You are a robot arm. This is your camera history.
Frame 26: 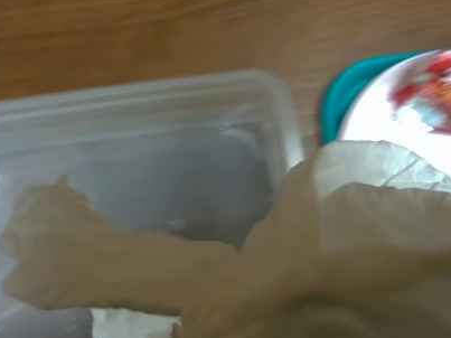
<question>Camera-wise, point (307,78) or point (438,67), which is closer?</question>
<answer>point (438,67)</answer>
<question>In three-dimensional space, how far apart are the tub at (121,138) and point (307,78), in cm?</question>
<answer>17.2</answer>
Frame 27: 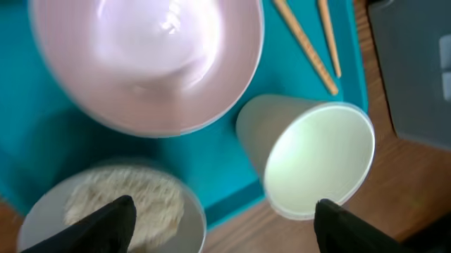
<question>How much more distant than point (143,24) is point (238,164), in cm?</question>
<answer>6.6</answer>
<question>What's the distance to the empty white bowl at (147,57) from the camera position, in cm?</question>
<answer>16.5</answer>
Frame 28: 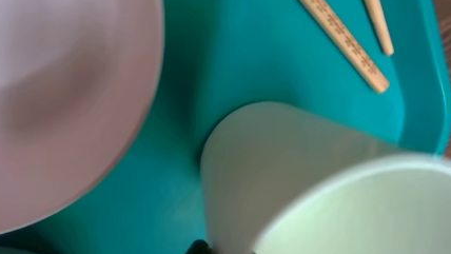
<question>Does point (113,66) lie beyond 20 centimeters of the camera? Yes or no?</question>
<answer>no</answer>
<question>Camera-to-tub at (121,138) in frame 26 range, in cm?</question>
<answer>32.8</answer>
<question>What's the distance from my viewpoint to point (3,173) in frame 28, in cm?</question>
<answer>11.0</answer>
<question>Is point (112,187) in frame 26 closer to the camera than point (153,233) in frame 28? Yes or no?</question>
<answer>no</answer>
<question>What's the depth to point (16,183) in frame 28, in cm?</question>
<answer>10.6</answer>
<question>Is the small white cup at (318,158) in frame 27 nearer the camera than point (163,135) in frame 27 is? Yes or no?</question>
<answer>no</answer>
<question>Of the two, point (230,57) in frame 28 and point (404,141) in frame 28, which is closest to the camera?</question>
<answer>point (230,57) in frame 28</answer>
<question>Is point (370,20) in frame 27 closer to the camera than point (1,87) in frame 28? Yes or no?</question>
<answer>no</answer>
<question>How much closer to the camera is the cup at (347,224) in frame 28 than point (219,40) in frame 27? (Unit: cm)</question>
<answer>4.8</answer>
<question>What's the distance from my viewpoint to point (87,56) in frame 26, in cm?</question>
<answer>34.3</answer>
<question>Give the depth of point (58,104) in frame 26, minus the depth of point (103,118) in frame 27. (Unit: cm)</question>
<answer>10.3</answer>
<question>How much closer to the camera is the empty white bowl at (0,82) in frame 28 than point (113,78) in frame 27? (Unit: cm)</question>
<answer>2.8</answer>
